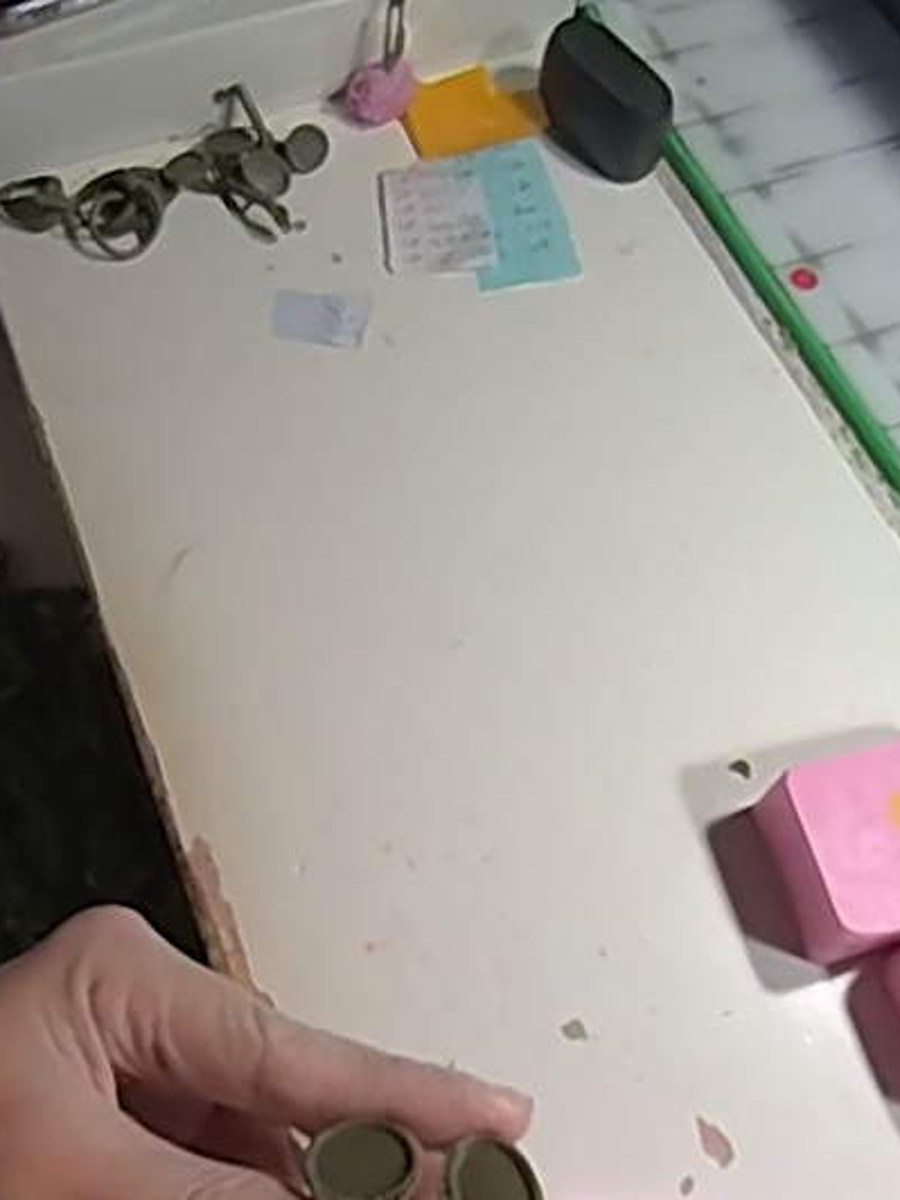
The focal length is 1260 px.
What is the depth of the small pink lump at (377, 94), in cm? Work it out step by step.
Edge pixels: (340, 91), (414, 91)
Physical size ≈ 2.9 cm
Size in the image = 414 - 340 = 74 px
Depth = focal length × physical size / size in the image = 1260 × 2.9 / 74 = 49.4 cm
